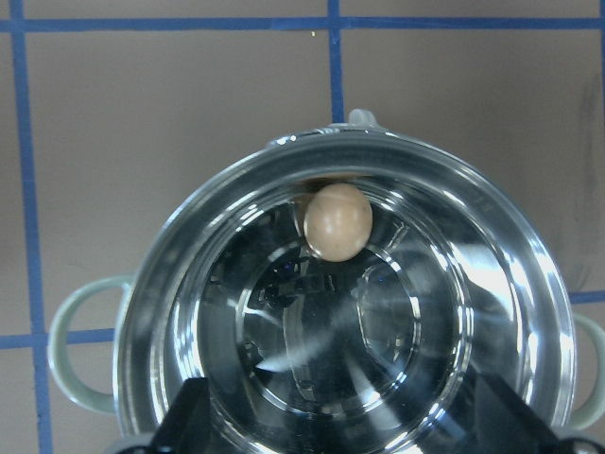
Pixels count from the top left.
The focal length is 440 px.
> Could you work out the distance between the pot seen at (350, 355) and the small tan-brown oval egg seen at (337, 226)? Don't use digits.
ten centimetres
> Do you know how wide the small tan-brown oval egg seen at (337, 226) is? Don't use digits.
five centimetres
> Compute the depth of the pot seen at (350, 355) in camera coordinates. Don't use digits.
thirty-two centimetres
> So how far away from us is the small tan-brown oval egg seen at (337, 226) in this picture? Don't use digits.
twenty-eight centimetres
